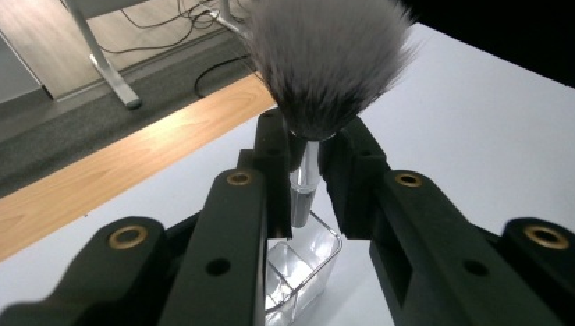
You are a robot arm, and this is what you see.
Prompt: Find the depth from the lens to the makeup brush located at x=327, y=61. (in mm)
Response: Approximately 73 mm.

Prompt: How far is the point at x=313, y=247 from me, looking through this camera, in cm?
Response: Depth: 21.4 cm.

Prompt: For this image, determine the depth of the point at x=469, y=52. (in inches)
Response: It's roughly 19.3 in from the lens.

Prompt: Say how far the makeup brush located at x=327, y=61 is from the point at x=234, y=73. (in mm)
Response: Estimated: 1609 mm.

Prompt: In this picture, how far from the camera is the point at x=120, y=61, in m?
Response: The point at x=120, y=61 sits about 1.623 m away.

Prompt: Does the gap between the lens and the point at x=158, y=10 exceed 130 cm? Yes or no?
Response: Yes.

